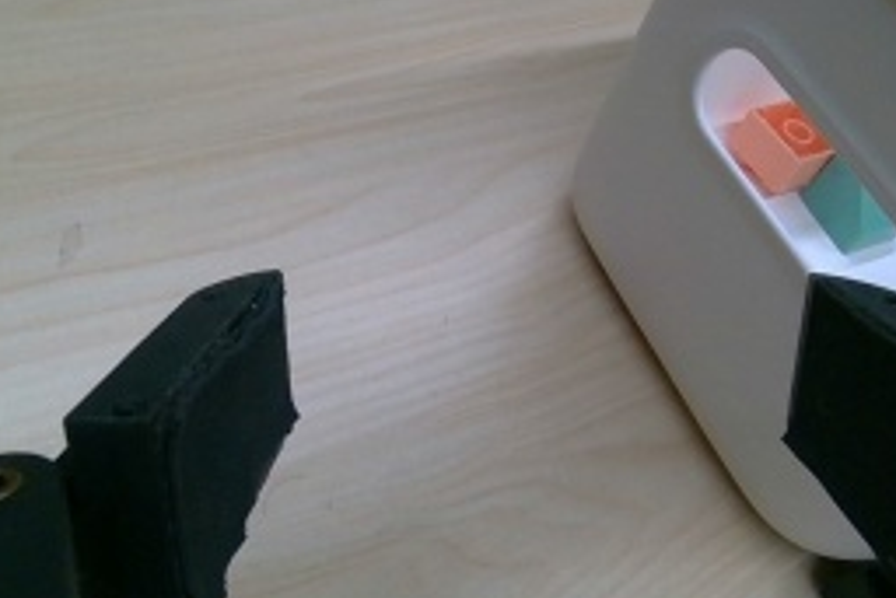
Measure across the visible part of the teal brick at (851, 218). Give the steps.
Real span ≈ 3.7 cm
Edges: (820, 174), (873, 248)
Apparent span = √((873 - 820)² + (248 - 174)²) = 91 px
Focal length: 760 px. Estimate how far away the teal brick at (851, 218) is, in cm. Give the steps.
Distance = focal length × real span / apparent span = 760 × 3.7 / 91 = 30.9 cm
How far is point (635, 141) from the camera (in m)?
0.231
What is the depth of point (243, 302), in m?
0.093
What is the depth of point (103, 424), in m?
0.068
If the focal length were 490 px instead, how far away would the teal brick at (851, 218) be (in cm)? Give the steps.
Distance = focal length × real span / apparent span = 490 × 3.7 / 91 = 19.9 cm
